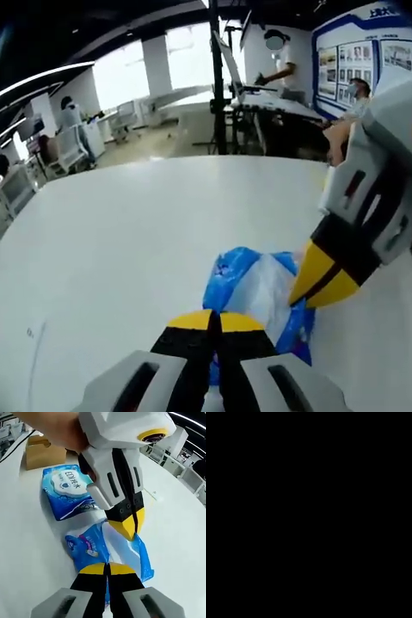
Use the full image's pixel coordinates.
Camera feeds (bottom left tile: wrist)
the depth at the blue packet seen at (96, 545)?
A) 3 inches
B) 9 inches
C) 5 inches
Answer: C
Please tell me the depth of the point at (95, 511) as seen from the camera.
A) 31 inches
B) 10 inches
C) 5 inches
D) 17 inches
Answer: B
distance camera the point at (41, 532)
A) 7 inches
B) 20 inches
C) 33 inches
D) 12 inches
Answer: A
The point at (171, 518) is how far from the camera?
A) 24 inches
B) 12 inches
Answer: B
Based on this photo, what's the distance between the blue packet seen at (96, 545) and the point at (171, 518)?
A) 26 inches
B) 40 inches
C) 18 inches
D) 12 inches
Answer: D
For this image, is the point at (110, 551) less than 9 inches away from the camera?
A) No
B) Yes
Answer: B
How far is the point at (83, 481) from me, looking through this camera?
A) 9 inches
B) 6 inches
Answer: A
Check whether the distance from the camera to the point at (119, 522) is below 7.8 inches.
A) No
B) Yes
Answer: B
